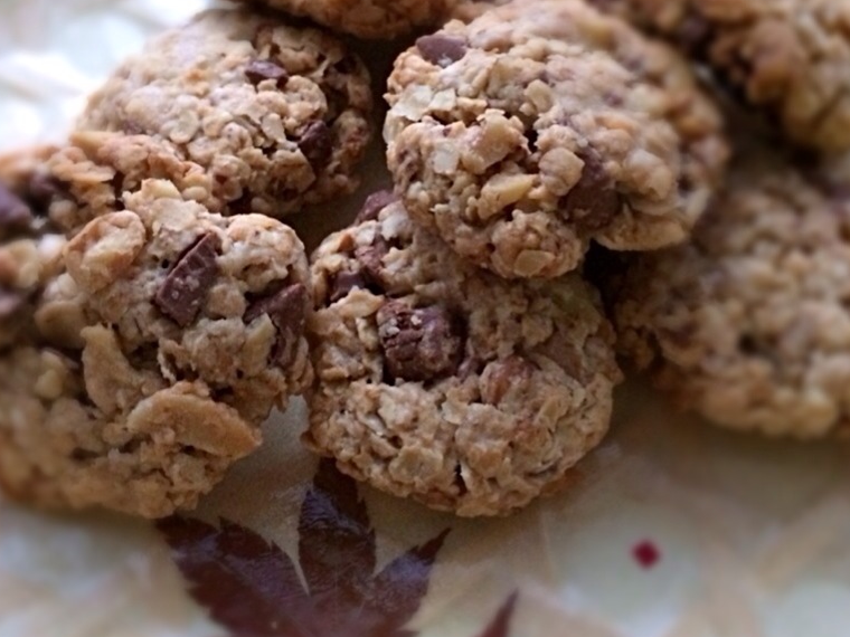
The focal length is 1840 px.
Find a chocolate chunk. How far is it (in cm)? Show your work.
Pixel: (190, 282)
Edge pixels: (170, 319), (215, 233)
Apparent size = √((215 - 170)² + (319 - 233)²) = 97 px
Actual size ≈ 1.4 cm
Depth = focal length × actual size / apparent size = 1840 × 1.4 / 97 = 26.6 cm
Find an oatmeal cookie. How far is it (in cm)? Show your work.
Pixel: (550, 139)
Edge pixels: (389, 119), (725, 159)
Apparent size = √((725 - 389)² + (159 - 119)²) = 338 px
Actual size ≈ 5.2 cm
Depth = focal length × actual size / apparent size = 1840 × 5.2 / 338 = 28.3 cm
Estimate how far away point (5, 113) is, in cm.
34.2
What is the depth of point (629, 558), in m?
0.35
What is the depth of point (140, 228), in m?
0.26
